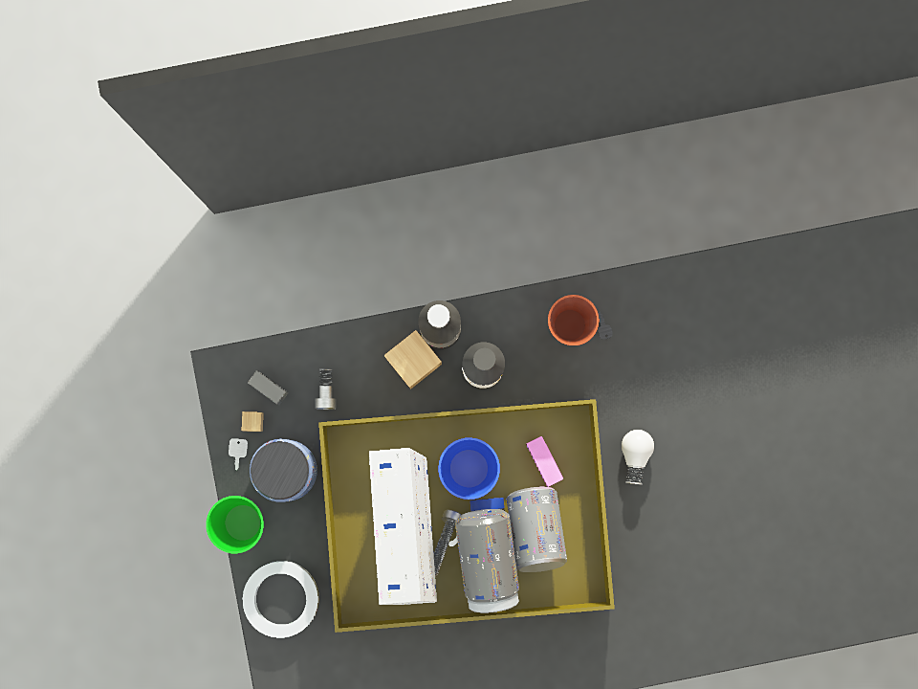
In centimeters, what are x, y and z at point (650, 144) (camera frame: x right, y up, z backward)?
(36.9, 38.6, -336.9)

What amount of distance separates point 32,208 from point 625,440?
1.40 m

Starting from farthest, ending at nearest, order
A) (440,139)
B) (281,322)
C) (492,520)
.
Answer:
(281,322)
(440,139)
(492,520)

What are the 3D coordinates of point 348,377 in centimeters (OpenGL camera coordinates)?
(-16.4, -4.9, -259.5)

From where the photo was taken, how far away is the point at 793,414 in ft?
8.50

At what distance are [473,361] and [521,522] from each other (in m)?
0.28

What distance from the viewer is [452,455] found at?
2559 mm

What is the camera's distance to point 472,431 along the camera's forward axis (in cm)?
258.6

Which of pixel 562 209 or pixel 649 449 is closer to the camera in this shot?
pixel 649 449

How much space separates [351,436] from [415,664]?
34.7 centimetres

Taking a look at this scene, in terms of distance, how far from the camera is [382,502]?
2372 mm

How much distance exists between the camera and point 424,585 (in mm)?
2391

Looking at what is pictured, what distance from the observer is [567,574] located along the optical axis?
257.0cm

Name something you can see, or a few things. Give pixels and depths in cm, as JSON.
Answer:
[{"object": "cup", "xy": [469, 468], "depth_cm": 257.8}]

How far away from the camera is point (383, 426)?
8.487 ft

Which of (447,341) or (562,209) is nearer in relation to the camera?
(447,341)

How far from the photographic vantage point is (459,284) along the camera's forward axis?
10.992ft

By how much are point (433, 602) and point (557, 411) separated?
13.21 inches
